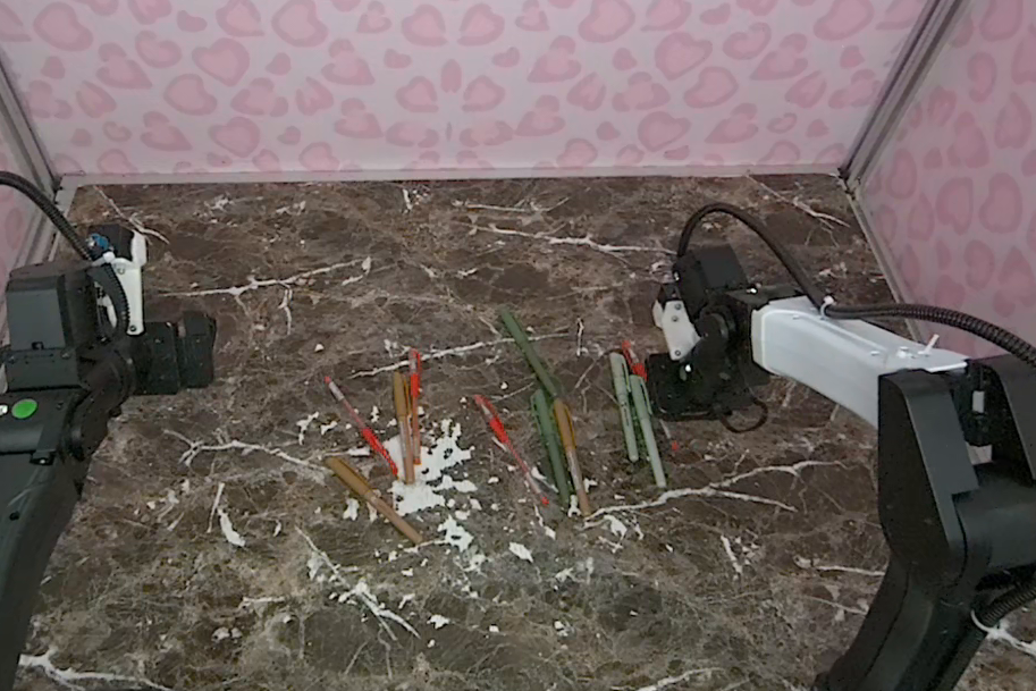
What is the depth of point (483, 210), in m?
1.201
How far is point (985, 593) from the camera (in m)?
0.529
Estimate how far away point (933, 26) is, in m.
1.049
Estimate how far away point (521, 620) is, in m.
0.842
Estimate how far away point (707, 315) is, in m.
0.753
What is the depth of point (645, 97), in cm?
117.1
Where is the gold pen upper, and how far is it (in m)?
(402, 386), 1.004 m
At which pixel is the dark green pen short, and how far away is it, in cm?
(544, 414), 97.4 cm
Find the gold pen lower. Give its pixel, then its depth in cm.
(353, 479), 93.2 cm
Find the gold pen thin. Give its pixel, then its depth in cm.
(563, 409), 98.6 cm
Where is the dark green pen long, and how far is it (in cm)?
(504, 311), 107.0 cm
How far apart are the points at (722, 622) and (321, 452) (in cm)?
44.7
